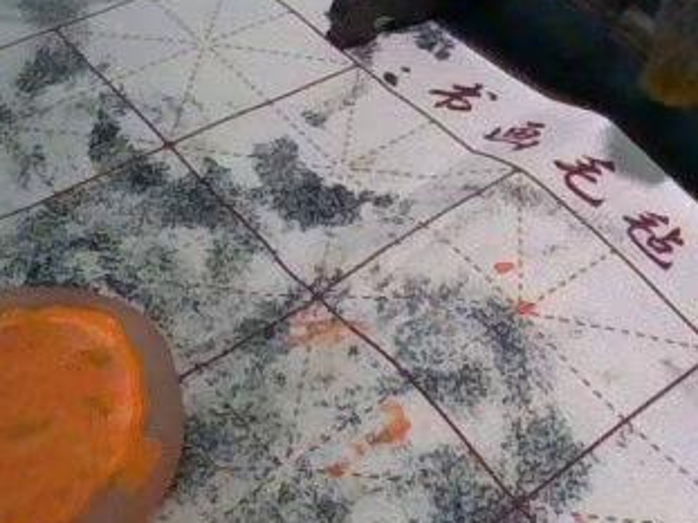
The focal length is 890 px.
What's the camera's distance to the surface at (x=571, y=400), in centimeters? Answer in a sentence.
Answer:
The camera sees the surface at (x=571, y=400) at a depth of 28.2 cm.
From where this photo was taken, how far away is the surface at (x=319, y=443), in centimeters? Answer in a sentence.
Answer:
The surface at (x=319, y=443) is at a depth of 26.5 cm.
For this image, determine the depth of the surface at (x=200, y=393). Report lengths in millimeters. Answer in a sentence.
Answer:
In camera coordinates, the surface at (x=200, y=393) has a depth of 280 mm.
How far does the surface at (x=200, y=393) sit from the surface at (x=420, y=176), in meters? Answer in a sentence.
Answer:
The estimated distance from the surface at (x=200, y=393) to the surface at (x=420, y=176) is 0.130 m.
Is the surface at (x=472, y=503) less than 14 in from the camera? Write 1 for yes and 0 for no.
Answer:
1
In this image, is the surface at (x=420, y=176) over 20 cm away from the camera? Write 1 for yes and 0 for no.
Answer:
1
